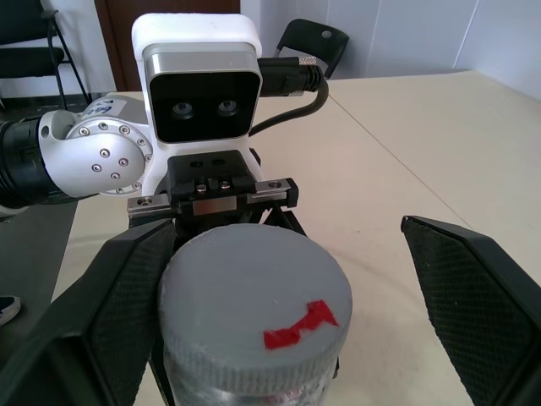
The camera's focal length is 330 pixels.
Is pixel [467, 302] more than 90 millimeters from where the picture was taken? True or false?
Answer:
False.
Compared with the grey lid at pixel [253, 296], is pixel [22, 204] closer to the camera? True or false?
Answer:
False.
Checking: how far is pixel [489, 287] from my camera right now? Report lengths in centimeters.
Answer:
6.5 centimeters.
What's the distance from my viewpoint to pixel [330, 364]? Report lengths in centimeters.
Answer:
7.1 centimeters.
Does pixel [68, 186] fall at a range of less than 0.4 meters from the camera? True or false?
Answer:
True.
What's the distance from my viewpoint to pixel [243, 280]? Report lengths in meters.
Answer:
0.079 meters.
